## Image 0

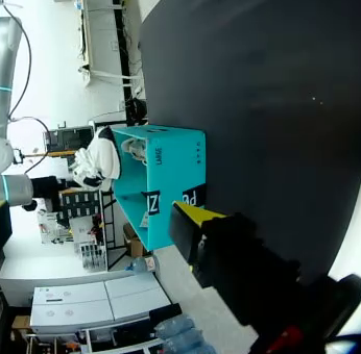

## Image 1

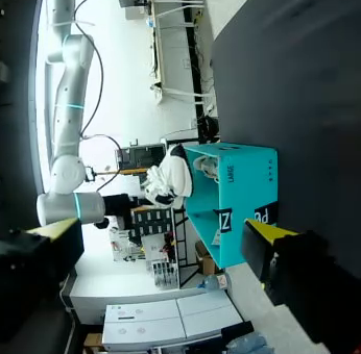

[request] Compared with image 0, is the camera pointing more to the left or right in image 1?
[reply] Left.
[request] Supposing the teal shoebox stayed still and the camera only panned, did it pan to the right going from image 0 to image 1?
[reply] No.
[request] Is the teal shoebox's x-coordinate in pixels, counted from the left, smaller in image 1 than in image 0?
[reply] No.
